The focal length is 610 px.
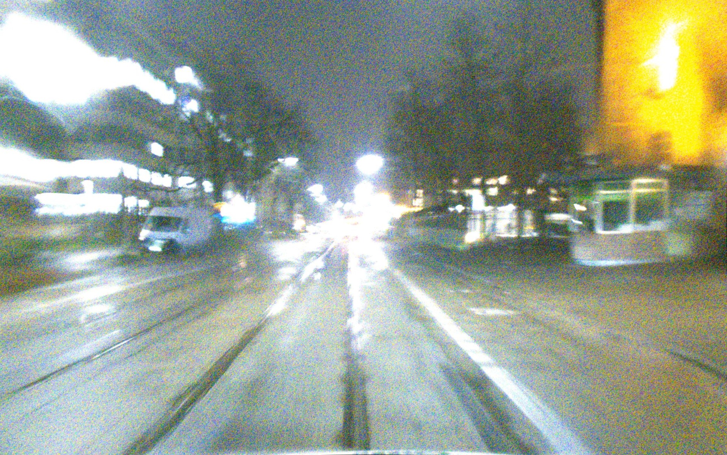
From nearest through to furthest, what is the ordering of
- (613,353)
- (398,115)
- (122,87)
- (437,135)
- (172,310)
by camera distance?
(613,353) → (172,310) → (437,135) → (398,115) → (122,87)

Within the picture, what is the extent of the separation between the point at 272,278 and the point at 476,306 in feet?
27.0

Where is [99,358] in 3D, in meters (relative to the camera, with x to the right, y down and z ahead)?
(-3.16, 1.50, 7.13)

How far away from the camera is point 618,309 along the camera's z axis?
11419mm

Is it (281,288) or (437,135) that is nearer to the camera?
(281,288)

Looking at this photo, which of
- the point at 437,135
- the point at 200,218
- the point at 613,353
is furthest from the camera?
the point at 437,135

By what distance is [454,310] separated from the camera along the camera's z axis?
11239mm

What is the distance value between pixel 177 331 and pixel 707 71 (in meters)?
19.6

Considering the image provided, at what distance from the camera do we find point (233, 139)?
142 ft

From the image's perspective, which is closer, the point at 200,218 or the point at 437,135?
the point at 200,218

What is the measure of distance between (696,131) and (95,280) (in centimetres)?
2045

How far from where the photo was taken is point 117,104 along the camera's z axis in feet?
190

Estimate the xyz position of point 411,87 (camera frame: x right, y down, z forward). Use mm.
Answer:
(1410, -4437, 20839)

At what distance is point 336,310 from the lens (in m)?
11.3

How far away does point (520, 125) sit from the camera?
184 ft

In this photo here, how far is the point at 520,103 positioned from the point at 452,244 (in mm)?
21989

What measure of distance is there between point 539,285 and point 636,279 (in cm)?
290

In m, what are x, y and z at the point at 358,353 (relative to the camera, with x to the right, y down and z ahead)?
(-0.13, 1.51, 7.43)

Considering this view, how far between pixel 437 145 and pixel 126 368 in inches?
1938

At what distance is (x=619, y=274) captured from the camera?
690 inches

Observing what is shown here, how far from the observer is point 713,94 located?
20.6m

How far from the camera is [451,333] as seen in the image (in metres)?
8.85

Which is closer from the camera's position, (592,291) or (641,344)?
(641,344)
